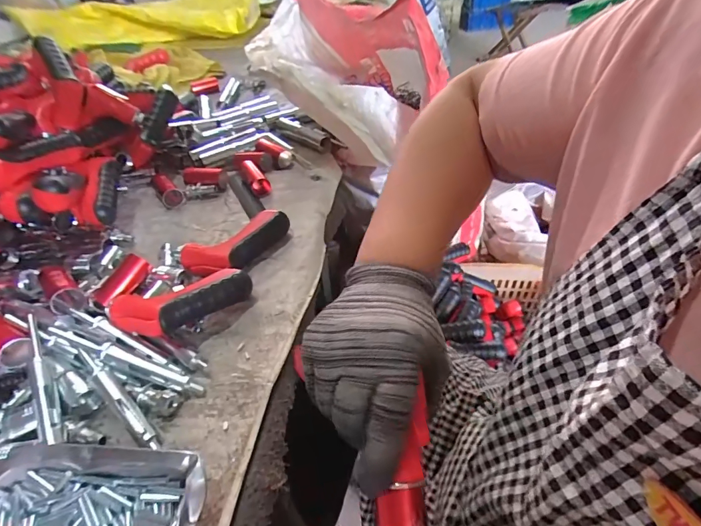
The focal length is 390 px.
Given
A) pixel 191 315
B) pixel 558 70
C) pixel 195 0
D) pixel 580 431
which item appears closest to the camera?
pixel 580 431

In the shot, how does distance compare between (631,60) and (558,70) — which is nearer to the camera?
(631,60)

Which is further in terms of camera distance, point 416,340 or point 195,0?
point 195,0

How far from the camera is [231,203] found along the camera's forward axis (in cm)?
58.5

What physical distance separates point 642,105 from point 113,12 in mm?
1511

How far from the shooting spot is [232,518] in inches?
11.12

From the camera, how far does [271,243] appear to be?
500 millimetres

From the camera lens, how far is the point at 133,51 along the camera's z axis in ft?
3.842

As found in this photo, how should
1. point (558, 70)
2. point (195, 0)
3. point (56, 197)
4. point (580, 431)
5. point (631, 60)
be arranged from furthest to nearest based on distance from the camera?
1. point (195, 0)
2. point (56, 197)
3. point (558, 70)
4. point (631, 60)
5. point (580, 431)

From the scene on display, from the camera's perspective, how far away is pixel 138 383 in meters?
0.360

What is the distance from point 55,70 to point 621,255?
0.741m

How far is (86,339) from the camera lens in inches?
14.70

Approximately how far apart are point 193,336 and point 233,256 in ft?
0.344

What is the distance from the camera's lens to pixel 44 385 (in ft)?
1.115

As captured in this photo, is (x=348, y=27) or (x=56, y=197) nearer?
(x=56, y=197)

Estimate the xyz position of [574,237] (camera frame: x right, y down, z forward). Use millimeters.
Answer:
(141, -16, 247)

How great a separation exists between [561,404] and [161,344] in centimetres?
35.4

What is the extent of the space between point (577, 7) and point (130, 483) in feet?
8.240

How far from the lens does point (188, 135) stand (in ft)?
2.244

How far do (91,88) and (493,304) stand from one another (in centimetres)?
85.3

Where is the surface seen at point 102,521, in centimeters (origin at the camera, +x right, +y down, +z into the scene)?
(-17.9, 18.7, 28.1)

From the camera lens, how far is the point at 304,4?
732 mm

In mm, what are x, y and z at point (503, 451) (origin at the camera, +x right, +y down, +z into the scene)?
(97, 119, 248)
